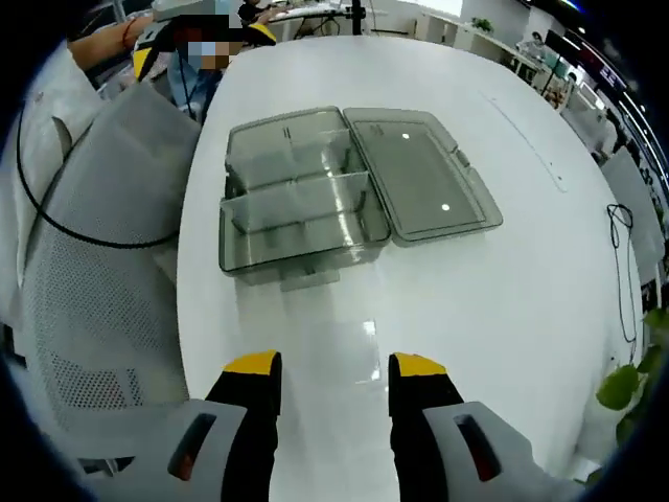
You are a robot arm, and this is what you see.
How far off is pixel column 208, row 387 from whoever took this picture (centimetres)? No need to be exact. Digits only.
14
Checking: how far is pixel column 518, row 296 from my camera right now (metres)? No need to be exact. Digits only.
0.16
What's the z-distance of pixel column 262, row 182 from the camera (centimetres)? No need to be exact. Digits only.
21
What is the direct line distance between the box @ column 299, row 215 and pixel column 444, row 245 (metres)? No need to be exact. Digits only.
0.13
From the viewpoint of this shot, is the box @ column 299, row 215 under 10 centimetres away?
No
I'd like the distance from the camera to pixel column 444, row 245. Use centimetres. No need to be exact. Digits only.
18
